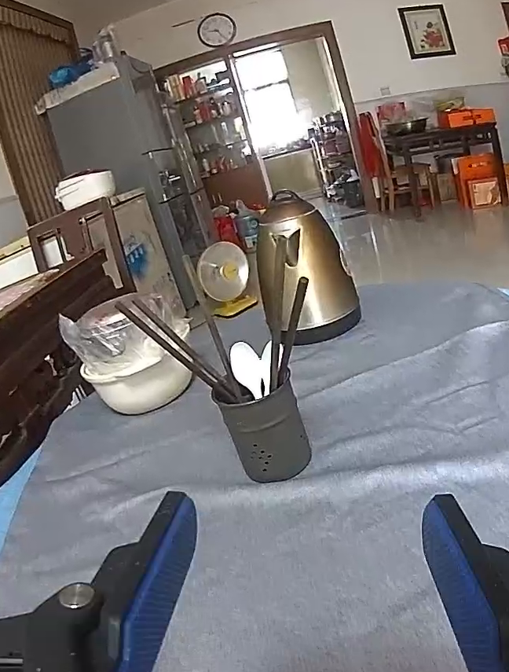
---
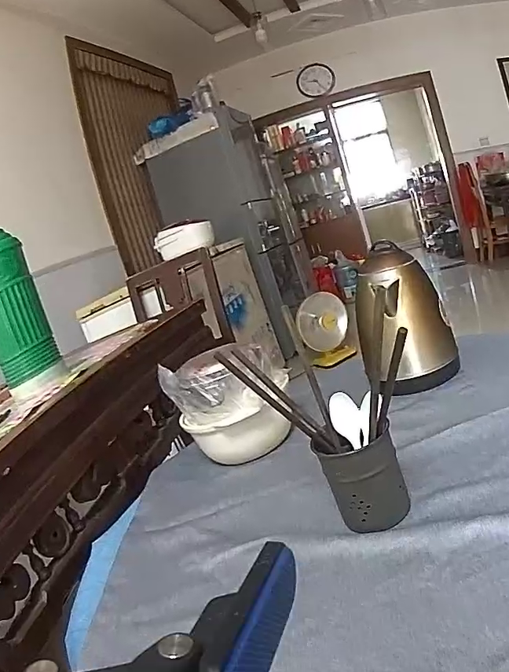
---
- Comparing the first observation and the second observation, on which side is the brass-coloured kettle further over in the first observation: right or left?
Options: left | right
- left
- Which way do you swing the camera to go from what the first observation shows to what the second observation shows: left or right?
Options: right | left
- left
